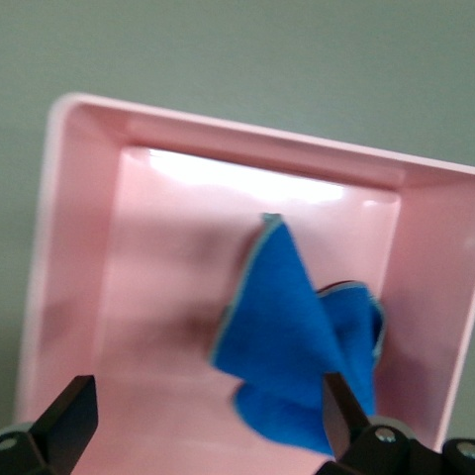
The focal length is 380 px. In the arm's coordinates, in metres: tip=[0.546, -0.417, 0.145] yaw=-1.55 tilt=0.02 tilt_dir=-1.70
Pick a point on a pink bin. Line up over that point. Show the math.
Pink bin: at (155, 197)
Spot straight below the gripper: (217, 292)
Gap right in the picture ≈ -0.046 m
Gap up in the picture ≈ 0.076 m
Picture right, in the arm's axes = (cos(yaw), sin(yaw)) = (cos(-1.55), sin(-1.55)) = (0.021, -1.000)
Picture up, in the arm's axes = (-sin(yaw), cos(yaw)) = (1.000, 0.021)
Move = gap right × picture right + gap up × picture up = -0.046 × (0.021, -1.000) + 0.076 × (1.000, 0.021) = (0.075, 0.048) m
Target = tip + move = (0.546, -0.417) + (0.075, 0.048) = (0.621, -0.369) m
Length of the move = √(0.075² + 0.048²) = 0.089 m
Lined up already (within 0.02 m)? 0.089 ≥ 0.02, so no
